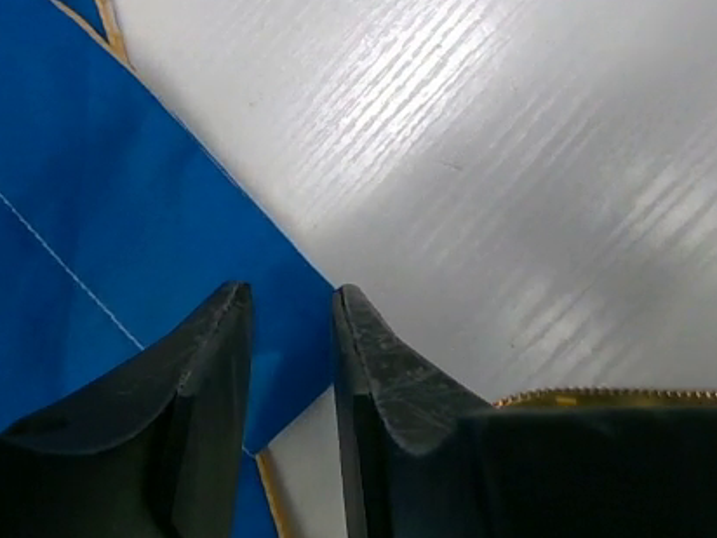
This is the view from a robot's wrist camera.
(1) is the camera less than 10 inches away from the surface at (467,368)
Solution: Yes.
(2) Distance from camera to the surface at (77,225): does it exceed 4 inches?
Solution: Yes.
(3) How far is the surface at (467,368) from the surface at (630,140), in inches? Number only.
Solution: 2.8
(4) What's the camera's distance to the surface at (630,140), in inches? Number only.
Solution: 6.8
